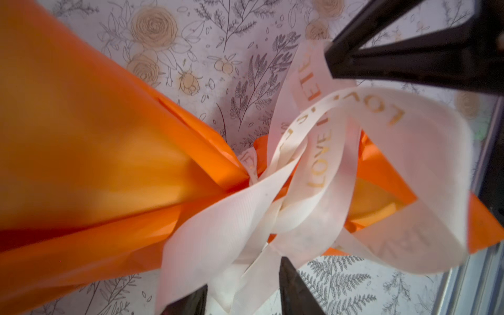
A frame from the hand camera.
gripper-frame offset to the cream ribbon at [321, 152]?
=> 4.3 centimeters right, 5.1 centimeters up, 2.5 centimeters forward.
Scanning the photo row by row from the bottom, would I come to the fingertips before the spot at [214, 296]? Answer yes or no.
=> No.
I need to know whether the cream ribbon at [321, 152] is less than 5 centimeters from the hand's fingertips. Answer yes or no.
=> No.
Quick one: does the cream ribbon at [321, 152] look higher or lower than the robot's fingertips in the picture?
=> Higher.
